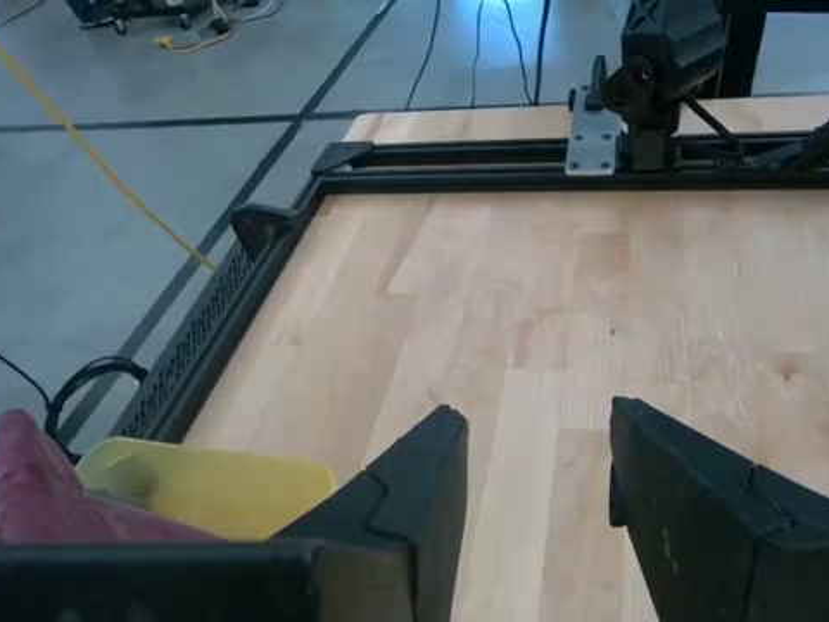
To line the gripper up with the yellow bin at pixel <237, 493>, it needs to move 17.3 centimetres left.
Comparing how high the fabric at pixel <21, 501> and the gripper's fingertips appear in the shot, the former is lower.
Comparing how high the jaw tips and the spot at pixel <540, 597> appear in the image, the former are higher.
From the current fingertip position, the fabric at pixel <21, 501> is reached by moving 22.1 centimetres left, 11.1 centimetres down and 11.2 centimetres forward.
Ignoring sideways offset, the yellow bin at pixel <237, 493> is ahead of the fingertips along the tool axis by 21.0 centimetres.
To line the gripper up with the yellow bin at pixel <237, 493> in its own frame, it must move 18.1 centimetres down.
